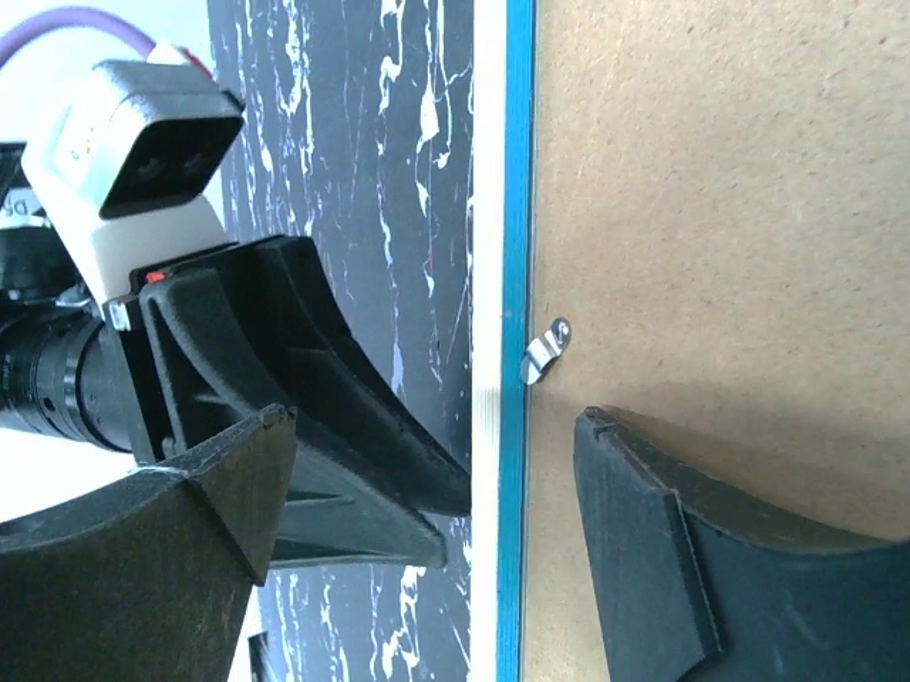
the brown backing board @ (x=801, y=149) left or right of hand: right
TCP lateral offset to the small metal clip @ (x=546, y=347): right by 30 millimeters
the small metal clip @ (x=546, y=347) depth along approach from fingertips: 21 millimeters
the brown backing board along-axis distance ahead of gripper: 6 millimeters
